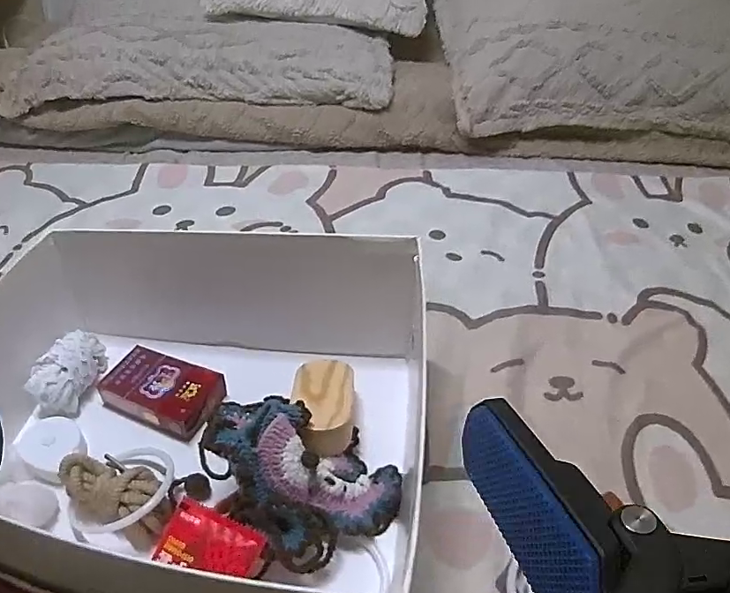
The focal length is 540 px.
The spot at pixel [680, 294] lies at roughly 20 in from the camera.
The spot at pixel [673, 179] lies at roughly 28 in from the camera.
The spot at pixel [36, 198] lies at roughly 26 in from the camera.
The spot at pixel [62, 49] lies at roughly 30 in from the camera.
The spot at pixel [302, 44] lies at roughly 32 in from the camera.
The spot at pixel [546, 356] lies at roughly 18 in from the camera.
